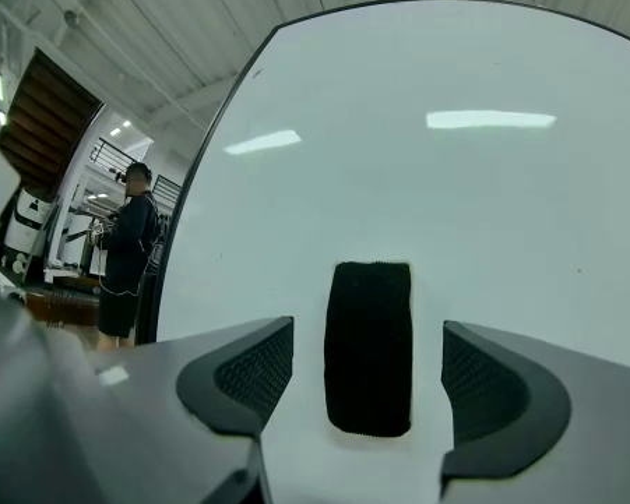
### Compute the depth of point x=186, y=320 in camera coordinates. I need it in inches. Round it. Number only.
9

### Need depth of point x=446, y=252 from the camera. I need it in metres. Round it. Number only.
0.12

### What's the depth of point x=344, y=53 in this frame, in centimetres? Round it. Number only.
20

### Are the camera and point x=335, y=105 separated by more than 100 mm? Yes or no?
Yes.

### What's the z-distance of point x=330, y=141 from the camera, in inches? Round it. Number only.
7

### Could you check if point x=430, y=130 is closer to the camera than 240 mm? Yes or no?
Yes.

